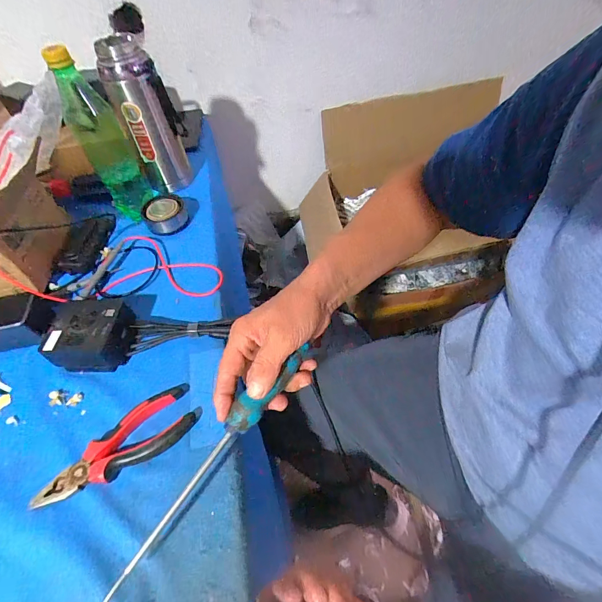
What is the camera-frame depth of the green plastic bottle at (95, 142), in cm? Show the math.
Edge pixels: (42, 47), (143, 214)
True size across the view ≈ 28.9 cm
Size in pixels = √((143 − 42)² + (214 − 47)²) = 195 px
Focal length ≈ 350 px
Depth = focal length × true size ÷ size in pixels = 350 × 28.9 ÷ 195 = 51.9 cm
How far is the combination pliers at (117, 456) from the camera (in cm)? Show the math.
Edge pixels: (53, 503), (198, 407)
True size across the view ≈ 17.6 cm
Size in pixels = √((198 − 53)² + (503 − 407)²) = 174 px
Depth = focal length × true size ÷ size in pixels = 350 × 17.6 ÷ 174 = 35.4 cm
